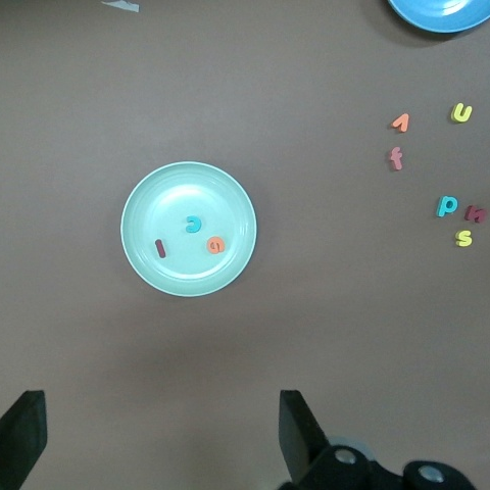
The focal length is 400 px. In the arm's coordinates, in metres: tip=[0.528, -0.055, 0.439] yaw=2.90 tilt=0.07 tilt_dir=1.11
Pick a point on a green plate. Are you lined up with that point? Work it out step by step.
Green plate: at (189, 216)
Going straight down, the gripper lands at: (186, 245)
Error right in the image ~ 0.005 m
Error up in the image ~ 0.043 m
Image right, in the arm's axes = (cos(yaw), sin(yaw)) = (cos(2.90), sin(2.90)) = (-0.971, 0.239)
Image up, in the arm's axes = (-sin(yaw), cos(yaw)) = (-0.239, -0.971)
Move = error right * image right + error up * image up = 0.005 * (-0.971, 0.239) + 0.043 * (-0.239, -0.971) = (-0.015, -0.041) m
Target = tip + move = (0.528, -0.055) + (-0.015, -0.041) = (0.513, -0.096) m
Length of the move = sqrt((-0.015)**2 + (-0.041)**2) = 0.044 m
Lined up (within 0.02 m)? 0.044 >= 0.02, so no
